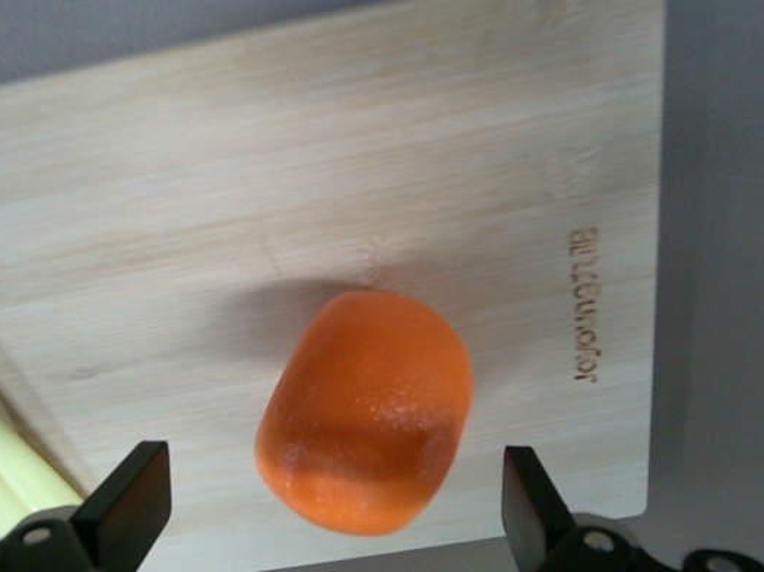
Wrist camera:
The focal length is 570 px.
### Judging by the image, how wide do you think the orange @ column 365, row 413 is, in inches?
2.2 inches.

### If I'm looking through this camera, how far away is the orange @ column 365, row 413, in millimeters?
155 millimeters.

